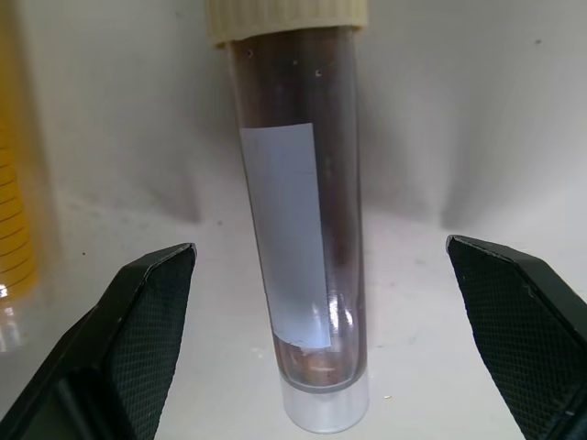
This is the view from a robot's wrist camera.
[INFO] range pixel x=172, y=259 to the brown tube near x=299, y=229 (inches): 1.2
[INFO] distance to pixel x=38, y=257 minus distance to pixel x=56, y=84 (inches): 0.8
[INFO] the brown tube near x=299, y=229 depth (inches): 3.2
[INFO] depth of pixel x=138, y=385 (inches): 2.5
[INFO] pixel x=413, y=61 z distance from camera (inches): 3.4
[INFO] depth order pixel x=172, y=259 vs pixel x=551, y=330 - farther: pixel x=172, y=259
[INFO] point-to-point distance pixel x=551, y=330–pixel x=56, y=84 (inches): 4.9
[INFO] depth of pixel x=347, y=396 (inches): 4.2
